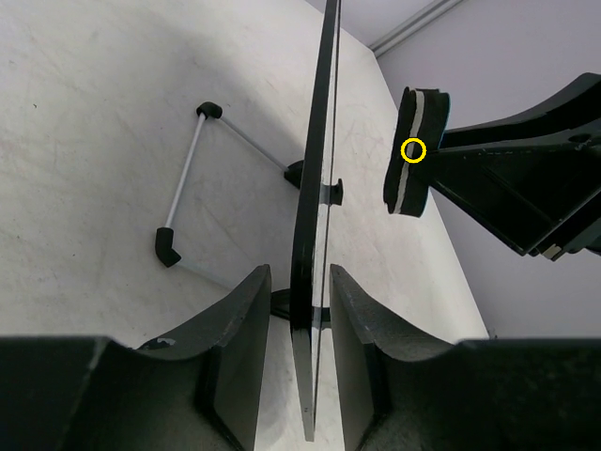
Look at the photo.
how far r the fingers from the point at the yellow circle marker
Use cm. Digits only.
9.9

